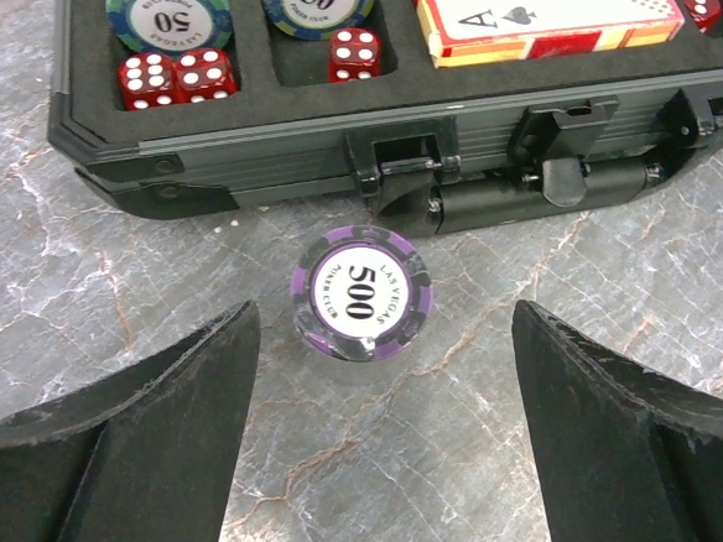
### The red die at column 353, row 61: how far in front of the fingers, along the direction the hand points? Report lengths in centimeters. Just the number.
8.6

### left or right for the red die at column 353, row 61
left

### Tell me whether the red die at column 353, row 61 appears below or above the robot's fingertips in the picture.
above

